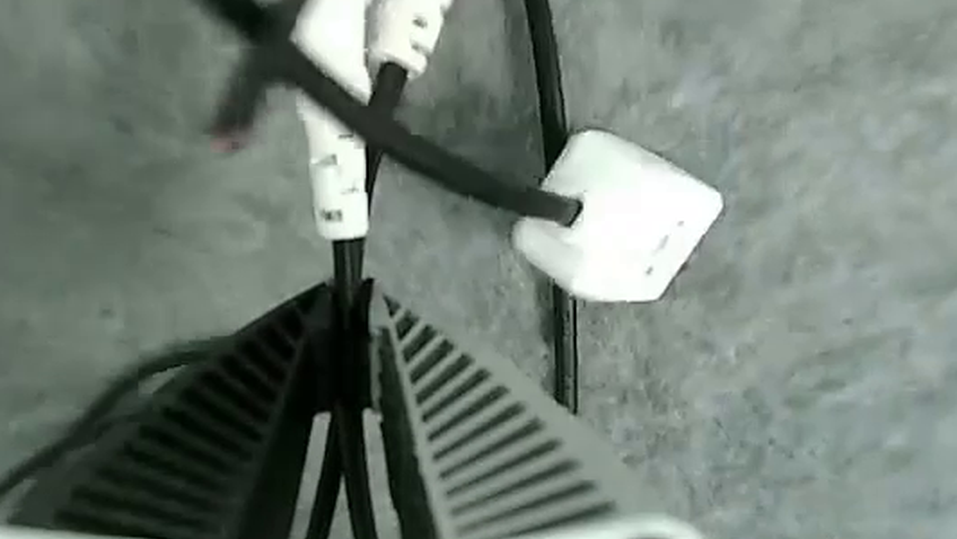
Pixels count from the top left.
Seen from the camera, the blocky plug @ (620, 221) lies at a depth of 16.4 centimeters.
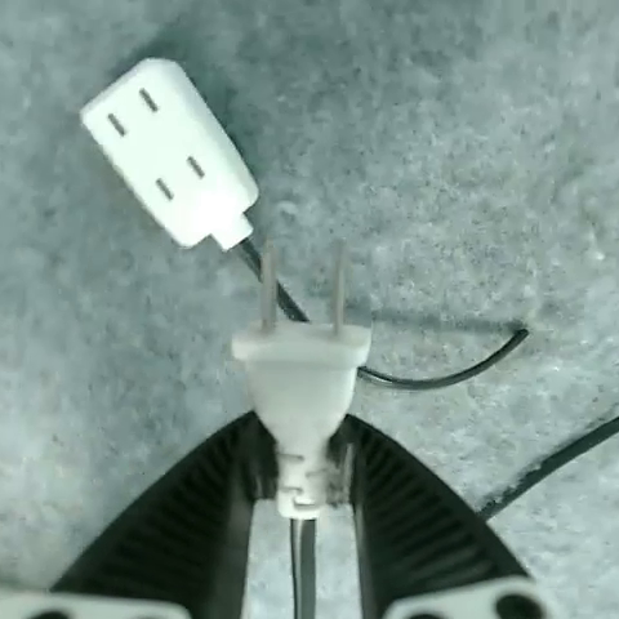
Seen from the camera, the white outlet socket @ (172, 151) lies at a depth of 16.8 centimeters.
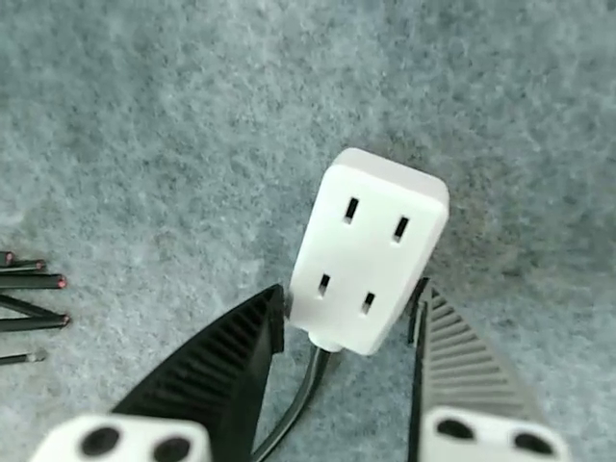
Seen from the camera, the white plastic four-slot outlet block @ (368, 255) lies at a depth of 10.7 centimeters.
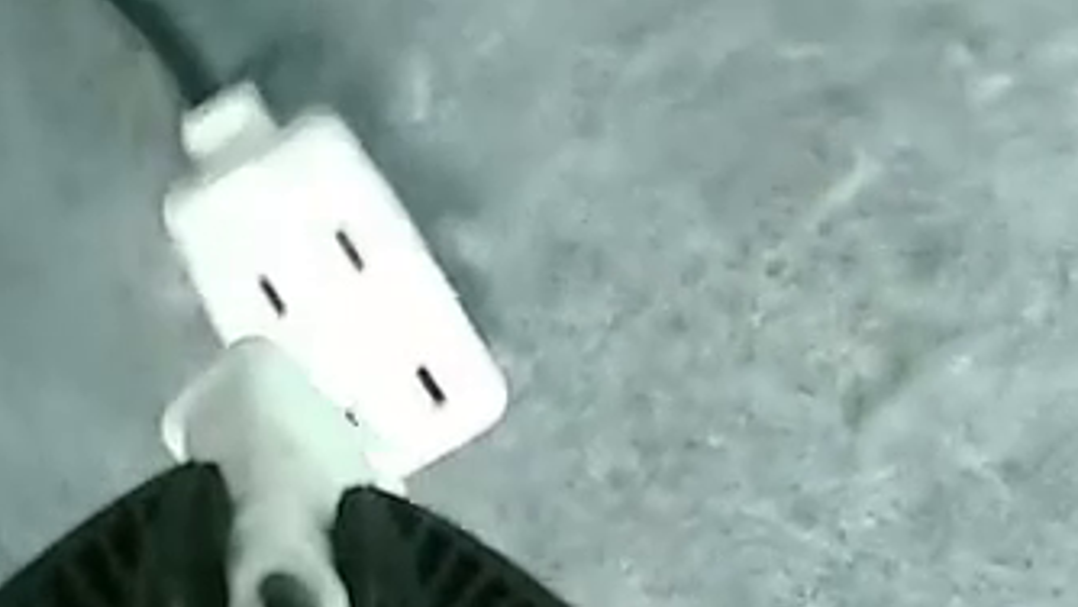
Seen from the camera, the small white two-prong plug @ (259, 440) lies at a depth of 13.5 centimeters.
